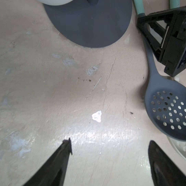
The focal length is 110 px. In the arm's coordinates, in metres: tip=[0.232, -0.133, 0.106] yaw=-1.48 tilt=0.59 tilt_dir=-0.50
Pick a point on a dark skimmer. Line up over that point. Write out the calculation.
Dark skimmer: at (173, 110)
Going straight down, the gripper lands at: (89, 115)
Error right in the picture ≈ 0.143 m
Error up in the picture ≈ 0.002 m
Picture right, in the arm's axes = (cos(yaw), sin(yaw)) = (cos(-1.48), sin(-1.48)) = (0.091, -0.996)
Picture up, in the arm's axes = (-sin(yaw), cos(yaw)) = (0.996, 0.091)
Move = error right · picture right + error up · picture up = 0.143 · (0.091, -0.996) + 0.002 · (0.996, 0.091) = (0.015, -0.142) m
New position = tip + move = (0.232, -0.133) + (0.015, -0.142) = (0.247, -0.275) m
Distance to move = √(0.015² + (-0.142)²) = 0.143 m
Lined up before the move (within 0.02 m)? 0.143 ≥ 0.02, so no
